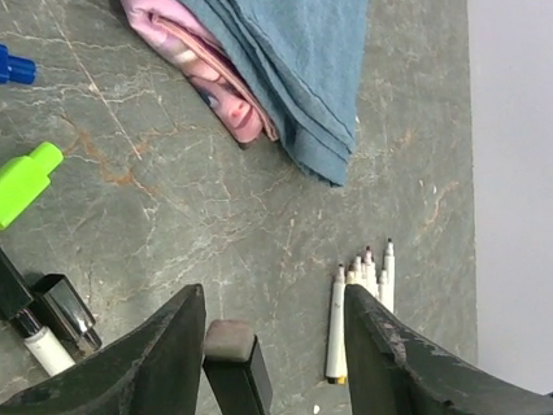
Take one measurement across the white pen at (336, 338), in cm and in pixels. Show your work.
True span ~ 7.8 cm
Edges: (336, 272), (336, 383)
Span in the image = 383 - 272 = 111 px
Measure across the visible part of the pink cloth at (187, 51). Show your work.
True span ~ 2.1 cm
Edges: (175, 64), (209, 32)
Span in the image = sqrt((209 - 175)**2 + (64 - 32)**2) = 47 px
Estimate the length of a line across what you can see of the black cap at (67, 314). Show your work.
True span ~ 1.4 cm
Edges: (52, 330), (82, 300)
Span in the image = sqrt((82 - 52)**2 + (330 - 300)**2) = 42 px
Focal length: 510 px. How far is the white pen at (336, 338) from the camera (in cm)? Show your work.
Distance from the camera = focal length * true span / span in the image = 510 * 7.8 / 111 = 35.8 cm
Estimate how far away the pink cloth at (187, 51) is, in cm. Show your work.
Distance from the camera = focal length * true span / span in the image = 510 * 2.1 / 47 = 22.8 cm
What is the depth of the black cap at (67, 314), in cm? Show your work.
Distance from the camera = focal length * true span / span in the image = 510 * 1.4 / 42 = 17.0 cm
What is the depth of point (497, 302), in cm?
75.3
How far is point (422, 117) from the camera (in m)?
0.55
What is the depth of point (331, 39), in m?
0.30
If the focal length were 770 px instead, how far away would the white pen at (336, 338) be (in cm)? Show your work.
Distance from the camera = focal length * true span / span in the image = 770 * 7.8 / 111 = 54.1 cm
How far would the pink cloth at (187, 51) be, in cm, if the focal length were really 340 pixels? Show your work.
Distance from the camera = focal length * true span / span in the image = 340 * 2.1 / 47 = 15.2 cm
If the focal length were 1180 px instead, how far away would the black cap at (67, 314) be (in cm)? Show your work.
Distance from the camera = focal length * true span / span in the image = 1180 * 1.4 / 42 = 39.3 cm
